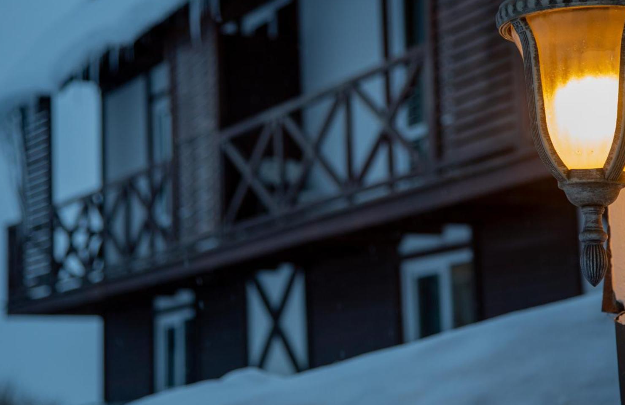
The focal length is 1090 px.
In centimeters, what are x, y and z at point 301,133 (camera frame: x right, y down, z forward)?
(-9, -56, 884)

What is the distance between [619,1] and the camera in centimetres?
257

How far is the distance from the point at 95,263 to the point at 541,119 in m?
10.5

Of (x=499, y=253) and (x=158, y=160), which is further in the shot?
(x=158, y=160)

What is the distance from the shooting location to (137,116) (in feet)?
47.3

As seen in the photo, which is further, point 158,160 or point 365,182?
point 158,160

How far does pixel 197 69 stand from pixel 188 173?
107 centimetres

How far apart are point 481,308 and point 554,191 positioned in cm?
180

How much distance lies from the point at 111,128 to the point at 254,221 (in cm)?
586

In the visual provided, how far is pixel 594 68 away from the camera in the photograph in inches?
102

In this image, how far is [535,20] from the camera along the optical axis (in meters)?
2.68

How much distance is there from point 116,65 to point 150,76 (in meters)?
0.78

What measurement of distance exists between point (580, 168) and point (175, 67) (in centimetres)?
926

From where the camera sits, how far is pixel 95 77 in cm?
1299

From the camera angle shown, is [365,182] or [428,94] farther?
[365,182]

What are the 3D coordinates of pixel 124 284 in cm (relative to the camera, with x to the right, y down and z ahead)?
(-204, 89, 1186)

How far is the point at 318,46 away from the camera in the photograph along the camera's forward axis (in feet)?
37.7

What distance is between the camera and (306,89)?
461 inches

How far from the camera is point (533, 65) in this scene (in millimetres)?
2679

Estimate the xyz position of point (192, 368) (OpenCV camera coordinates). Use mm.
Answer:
(-1449, 2015, 13194)

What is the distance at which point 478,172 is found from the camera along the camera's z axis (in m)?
7.26

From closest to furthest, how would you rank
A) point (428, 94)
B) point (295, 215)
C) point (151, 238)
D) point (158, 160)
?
1. point (428, 94)
2. point (295, 215)
3. point (151, 238)
4. point (158, 160)

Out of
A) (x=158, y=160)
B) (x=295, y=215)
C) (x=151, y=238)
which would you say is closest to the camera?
(x=295, y=215)
